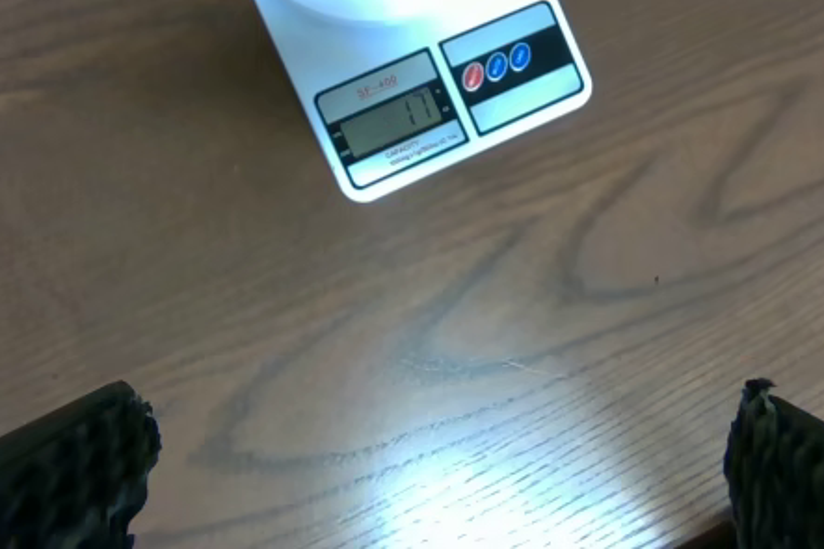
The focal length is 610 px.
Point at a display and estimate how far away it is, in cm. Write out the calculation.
Position in the image: (408, 114)
Endpoints: (346, 142), (436, 102)
Span in the image = √((436 - 346)² + (142 - 102)²) = 98 px
Actual span ≈ 5.3 cm
Distance from the camera = focal length · actual span / span in the image = 610 · 5.3 / 98 = 33.0 cm
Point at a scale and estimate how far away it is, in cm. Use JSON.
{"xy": [432, 58], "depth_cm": 32.5}
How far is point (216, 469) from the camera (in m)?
0.31
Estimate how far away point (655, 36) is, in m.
0.36
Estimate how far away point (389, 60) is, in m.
0.32
